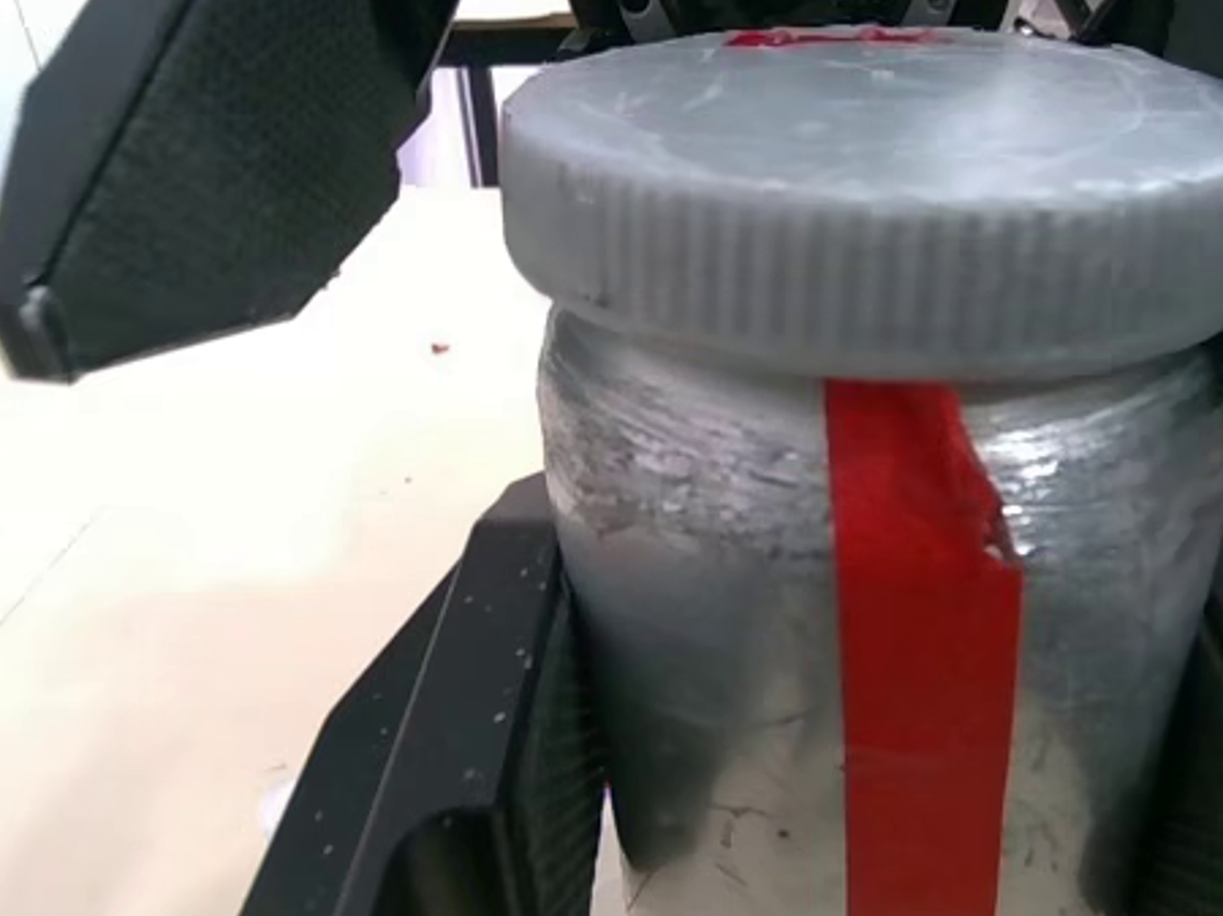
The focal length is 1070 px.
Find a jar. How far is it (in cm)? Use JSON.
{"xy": [710, 585], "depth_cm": 6.2}
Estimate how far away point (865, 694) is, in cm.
6.1
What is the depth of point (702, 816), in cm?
7.0
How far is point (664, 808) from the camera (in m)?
0.072
